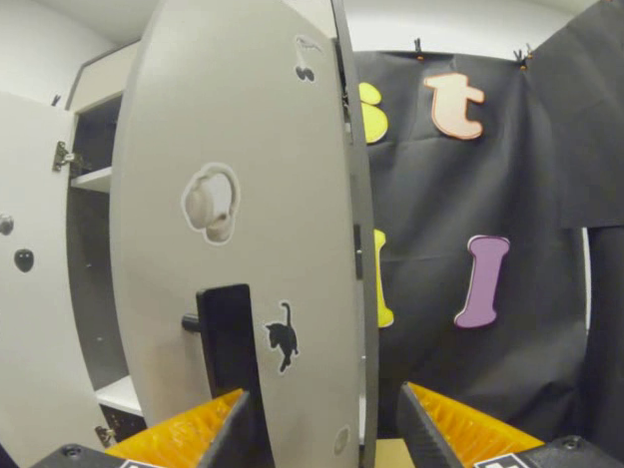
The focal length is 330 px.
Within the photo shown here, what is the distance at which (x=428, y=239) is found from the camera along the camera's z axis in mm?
863

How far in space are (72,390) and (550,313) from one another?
1216 mm

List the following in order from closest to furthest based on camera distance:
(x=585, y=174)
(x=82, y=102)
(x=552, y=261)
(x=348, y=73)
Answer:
(x=348, y=73) → (x=82, y=102) → (x=585, y=174) → (x=552, y=261)

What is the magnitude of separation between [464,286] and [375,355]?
0.600 meters

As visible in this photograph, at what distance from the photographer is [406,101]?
92.7cm

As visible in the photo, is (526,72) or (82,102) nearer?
(82,102)

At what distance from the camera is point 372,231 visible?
35.3 cm

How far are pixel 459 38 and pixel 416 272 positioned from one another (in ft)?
3.496

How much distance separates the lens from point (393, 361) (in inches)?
33.57

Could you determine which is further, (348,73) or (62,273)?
(62,273)

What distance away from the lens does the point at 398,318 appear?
86.0cm

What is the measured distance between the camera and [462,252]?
83.4cm

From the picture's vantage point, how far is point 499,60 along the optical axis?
0.881 m

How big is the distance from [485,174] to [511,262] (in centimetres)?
30.4

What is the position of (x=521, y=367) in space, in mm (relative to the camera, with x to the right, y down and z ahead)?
(638, 441, 741)

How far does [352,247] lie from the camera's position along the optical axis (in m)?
0.365

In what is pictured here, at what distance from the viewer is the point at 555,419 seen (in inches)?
25.36

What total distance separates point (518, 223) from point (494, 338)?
395mm

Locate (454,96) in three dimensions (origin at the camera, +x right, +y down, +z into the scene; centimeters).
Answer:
(45.6, -52.0, 88.7)

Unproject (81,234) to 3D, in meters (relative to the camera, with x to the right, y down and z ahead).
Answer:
(-0.470, -0.011, 0.535)

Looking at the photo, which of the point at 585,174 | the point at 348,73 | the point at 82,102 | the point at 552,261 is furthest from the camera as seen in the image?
the point at 552,261

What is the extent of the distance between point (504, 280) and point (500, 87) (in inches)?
29.07

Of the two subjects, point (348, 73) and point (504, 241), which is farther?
point (504, 241)
